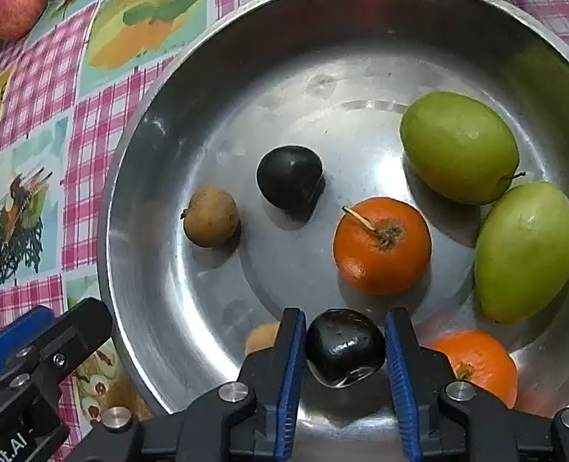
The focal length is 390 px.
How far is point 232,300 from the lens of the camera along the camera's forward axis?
0.572 ft

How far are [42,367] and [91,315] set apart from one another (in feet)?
0.118

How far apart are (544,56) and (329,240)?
127 mm

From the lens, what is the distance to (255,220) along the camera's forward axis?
18.0cm

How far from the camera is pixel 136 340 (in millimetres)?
154

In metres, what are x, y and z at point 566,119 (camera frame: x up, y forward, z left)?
(0.048, 0.126, -0.118)

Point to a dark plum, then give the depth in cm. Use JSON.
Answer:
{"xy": [345, 347], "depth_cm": 11.5}

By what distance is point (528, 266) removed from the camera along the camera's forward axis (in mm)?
108

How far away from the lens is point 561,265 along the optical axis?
0.105 meters

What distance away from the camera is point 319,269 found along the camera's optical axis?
0.543 feet

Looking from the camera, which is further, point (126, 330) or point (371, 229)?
point (126, 330)

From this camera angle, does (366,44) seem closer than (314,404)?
No

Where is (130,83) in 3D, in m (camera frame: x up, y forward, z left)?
(0.097, 0.232, 0.107)

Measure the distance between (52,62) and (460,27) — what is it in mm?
325

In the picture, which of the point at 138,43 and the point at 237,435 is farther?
the point at 138,43

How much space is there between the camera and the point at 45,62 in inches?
11.11

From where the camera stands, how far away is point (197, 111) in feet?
0.620

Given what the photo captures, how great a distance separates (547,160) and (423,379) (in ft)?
0.390
